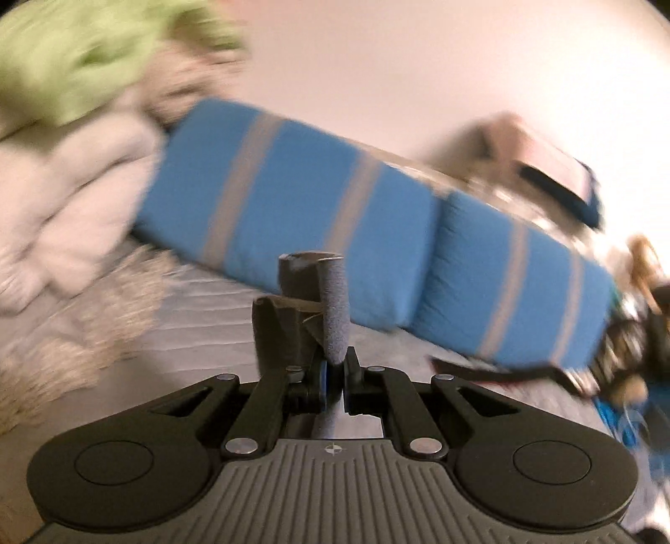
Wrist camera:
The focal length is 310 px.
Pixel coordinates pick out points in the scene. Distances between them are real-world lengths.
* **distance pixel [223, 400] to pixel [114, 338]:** 13.9 inches
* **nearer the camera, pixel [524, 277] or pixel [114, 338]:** pixel [114, 338]
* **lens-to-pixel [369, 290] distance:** 23.1 inches
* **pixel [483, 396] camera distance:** 3.1 inches
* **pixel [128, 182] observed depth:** 16.9 inches
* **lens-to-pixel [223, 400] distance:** 3.2 inches
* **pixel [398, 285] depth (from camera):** 23.4 inches
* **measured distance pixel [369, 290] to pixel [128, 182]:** 19.0 inches
